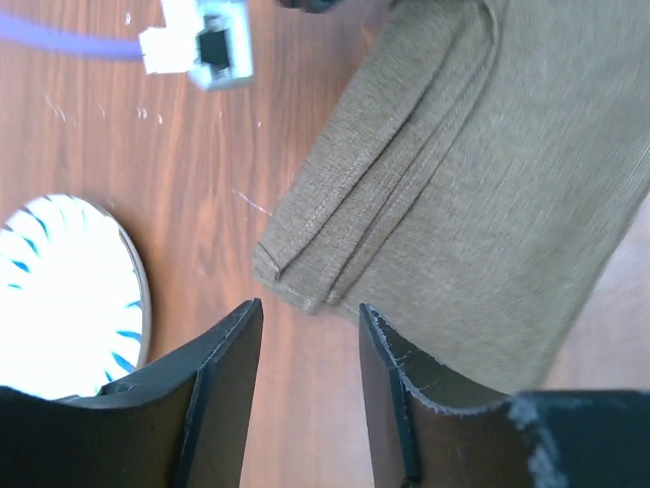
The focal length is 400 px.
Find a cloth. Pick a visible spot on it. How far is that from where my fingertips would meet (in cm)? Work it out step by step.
Where the fingertips would meet: at (309, 312), depth ≈ 14.8 cm
Cloth: at (468, 190), depth ≈ 22.8 cm
Forward = object depth − fingertip depth = 22.8 − 14.8 = 8.0 cm
Right of the fingertips ≈ 8.7 cm
Down from the fingertips ≈ -5.7 cm
Distance = √(forward² + right² + down²) = √(8.0² + 8.7² + (-5.7)²) = 13.1 cm
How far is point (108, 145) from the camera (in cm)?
34.7
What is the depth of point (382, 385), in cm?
8.7
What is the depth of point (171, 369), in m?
0.084
